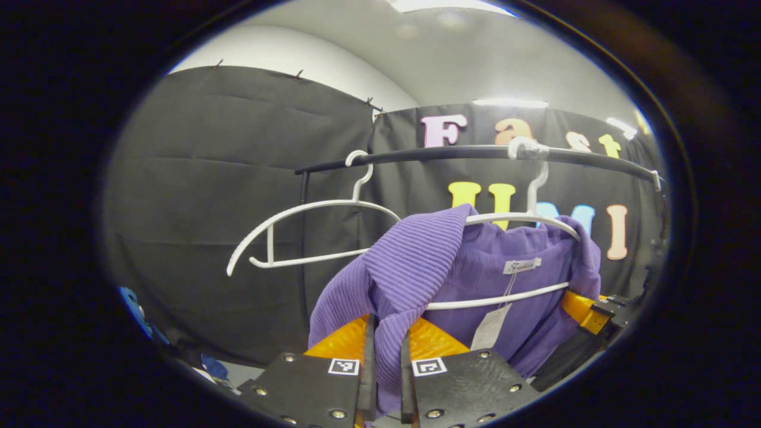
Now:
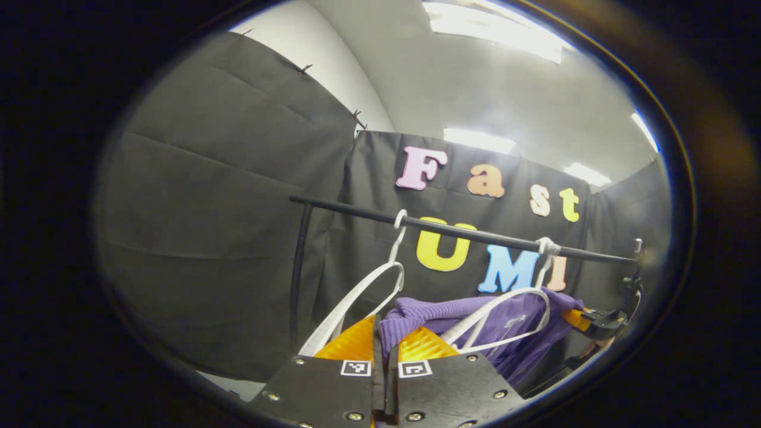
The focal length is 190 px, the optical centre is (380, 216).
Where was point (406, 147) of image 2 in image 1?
[423, 118]
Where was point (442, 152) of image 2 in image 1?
[459, 115]
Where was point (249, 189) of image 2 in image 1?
[275, 181]
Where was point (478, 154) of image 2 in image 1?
[500, 111]
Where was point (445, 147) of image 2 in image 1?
[462, 110]
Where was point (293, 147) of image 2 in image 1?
[310, 140]
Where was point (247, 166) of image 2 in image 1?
[269, 163]
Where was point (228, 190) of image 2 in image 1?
[256, 185]
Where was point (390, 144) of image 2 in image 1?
[407, 119]
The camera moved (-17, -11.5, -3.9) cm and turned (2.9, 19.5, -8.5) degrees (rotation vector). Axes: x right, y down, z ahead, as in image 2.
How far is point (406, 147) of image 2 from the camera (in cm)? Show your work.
In image 1: (423, 118)
Lens distortion: too large to triangulate
Depth by eye ≈ 117.7 cm
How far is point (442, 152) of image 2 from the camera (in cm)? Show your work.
In image 1: (459, 115)
Lens distortion: too large to triangulate
Depth by eye ≈ 113.0 cm
